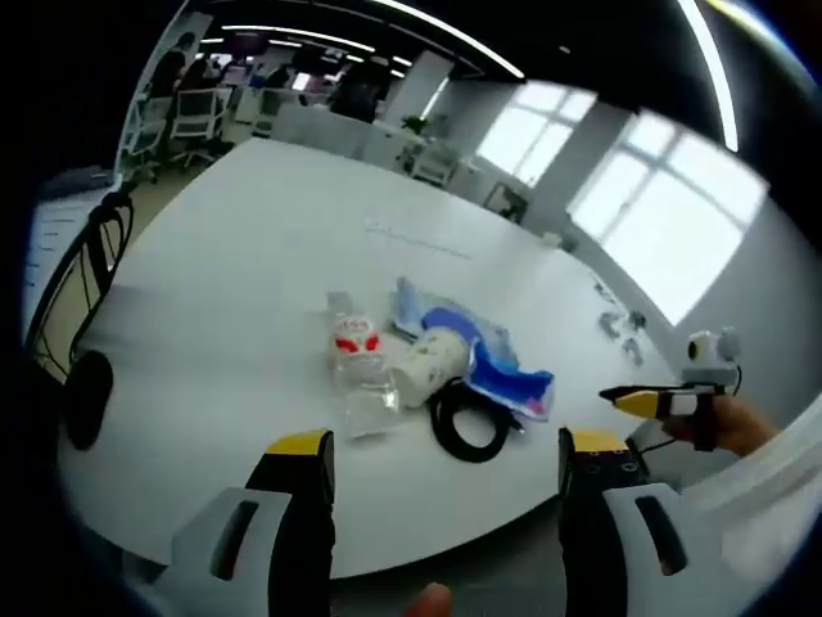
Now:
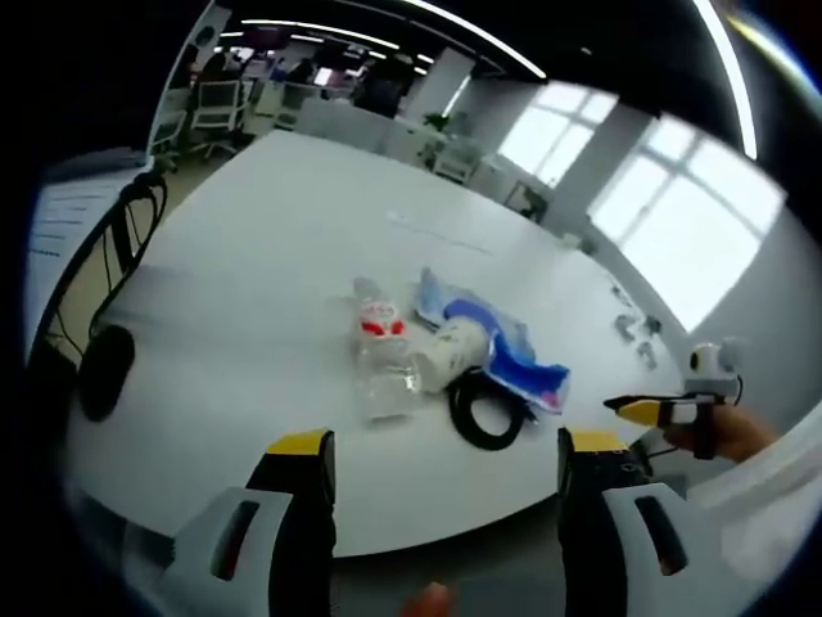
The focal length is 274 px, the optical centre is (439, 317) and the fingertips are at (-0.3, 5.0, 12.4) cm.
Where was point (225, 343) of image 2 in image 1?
[202, 362]
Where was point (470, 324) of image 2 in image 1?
[449, 335]
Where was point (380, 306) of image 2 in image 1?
[354, 321]
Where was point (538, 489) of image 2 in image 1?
[526, 499]
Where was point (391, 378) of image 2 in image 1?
[368, 396]
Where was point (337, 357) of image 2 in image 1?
[315, 374]
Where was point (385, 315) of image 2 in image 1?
[359, 330]
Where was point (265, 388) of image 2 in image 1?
[243, 408]
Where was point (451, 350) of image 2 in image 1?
[429, 363]
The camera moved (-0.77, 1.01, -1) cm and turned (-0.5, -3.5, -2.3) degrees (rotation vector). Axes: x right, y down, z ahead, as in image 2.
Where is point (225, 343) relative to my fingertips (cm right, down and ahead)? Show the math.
Same point in image 1: (202, 362)
Lens distortion: too large to triangulate
Depth by eye ≈ 21.8 cm
Right of the camera ≈ -22.2 cm
Down from the camera ≈ 2.8 cm
Offset = (right, down, depth) - fingertips = (-22.2, 2.8, 21.8) - (-0.3, 5.0, 12.4) = (-21.9, -2.2, 9.4) cm
Between the fingers? no
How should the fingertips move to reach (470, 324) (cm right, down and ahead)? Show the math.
Same point in image 1: (449, 335)
Lens distortion: small
Corrected for the turn = (449, 335) rotated by (0.5, 3.5, 2.3) degrees = (465, 333)
Shift in y = 333 - 324 = 9 px, too small to triangulate
Depth by eye ≈ 32.4 cm
Right of the camera = (x - centre x) * depth / focal length = (470 - 439) * 32.4 / 274 = 3.7 cm
Down from the camera = (y - centre y) * depth / focal length = (324 - 317) * 32.4 / 274 = 0.8 cm
Offset = (right, down, depth) - fingertips = (3.7, 0.8, 32.4) - (-0.3, 5.0, 12.4) = (4.0, -4.2, 20.0) cm
Between the fingers? no
